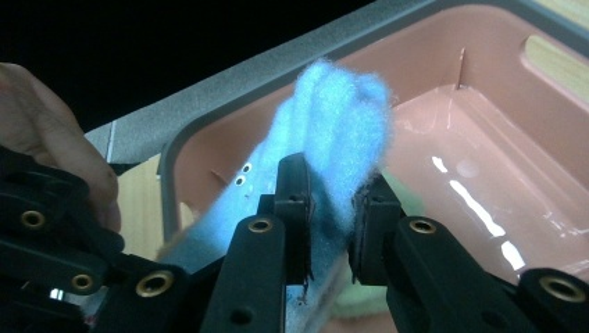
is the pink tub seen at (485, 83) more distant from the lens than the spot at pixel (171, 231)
Yes
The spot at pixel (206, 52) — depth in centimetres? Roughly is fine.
112cm
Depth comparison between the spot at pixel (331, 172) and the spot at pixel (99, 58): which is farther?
The spot at pixel (99, 58)
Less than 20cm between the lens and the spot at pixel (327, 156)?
Yes
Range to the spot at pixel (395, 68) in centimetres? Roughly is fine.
25cm
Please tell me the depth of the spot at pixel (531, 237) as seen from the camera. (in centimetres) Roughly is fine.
20cm
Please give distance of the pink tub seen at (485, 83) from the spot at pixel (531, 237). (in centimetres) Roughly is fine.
13cm
